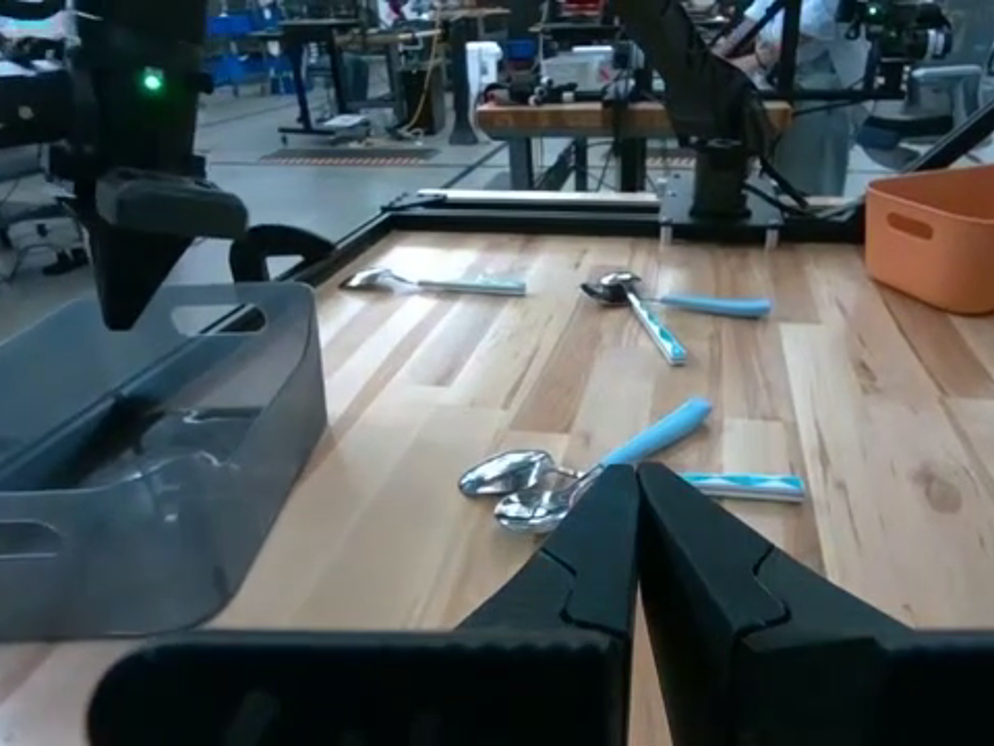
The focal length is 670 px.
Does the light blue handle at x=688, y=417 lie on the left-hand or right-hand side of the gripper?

right

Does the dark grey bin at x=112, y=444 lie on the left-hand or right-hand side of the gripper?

left

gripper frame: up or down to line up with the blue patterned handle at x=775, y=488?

down

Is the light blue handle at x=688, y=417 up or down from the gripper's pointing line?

down

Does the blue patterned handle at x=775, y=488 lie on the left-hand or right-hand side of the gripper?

right

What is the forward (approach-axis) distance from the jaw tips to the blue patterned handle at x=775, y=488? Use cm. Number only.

19.7

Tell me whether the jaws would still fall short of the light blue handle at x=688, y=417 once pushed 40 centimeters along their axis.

no

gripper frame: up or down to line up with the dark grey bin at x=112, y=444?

down

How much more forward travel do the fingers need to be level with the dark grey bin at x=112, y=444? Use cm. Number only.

25.9

